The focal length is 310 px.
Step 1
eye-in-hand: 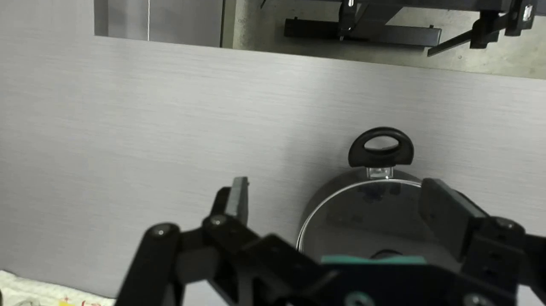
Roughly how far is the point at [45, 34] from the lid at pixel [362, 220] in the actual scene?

25.6 inches

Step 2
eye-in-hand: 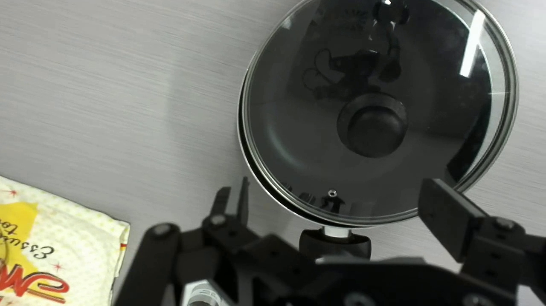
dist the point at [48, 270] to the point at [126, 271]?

4.9 inches

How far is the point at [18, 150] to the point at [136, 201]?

7.4 inches

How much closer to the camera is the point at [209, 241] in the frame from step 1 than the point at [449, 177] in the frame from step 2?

8.7 inches

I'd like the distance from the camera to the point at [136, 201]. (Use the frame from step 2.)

18.8 inches

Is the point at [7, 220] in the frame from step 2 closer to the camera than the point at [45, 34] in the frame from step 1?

yes

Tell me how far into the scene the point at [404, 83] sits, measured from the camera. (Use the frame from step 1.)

19.2 inches

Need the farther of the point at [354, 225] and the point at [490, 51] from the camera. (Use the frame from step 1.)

the point at [490, 51]

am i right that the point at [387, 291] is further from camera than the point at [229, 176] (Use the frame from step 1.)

no

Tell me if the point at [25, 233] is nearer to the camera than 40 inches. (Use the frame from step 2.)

yes

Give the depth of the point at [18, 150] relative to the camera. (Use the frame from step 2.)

18.3 inches

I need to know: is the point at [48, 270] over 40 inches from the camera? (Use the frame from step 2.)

no

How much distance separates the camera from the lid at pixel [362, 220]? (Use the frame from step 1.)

19.5 inches

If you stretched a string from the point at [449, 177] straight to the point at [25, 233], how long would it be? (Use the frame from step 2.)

24.1 inches

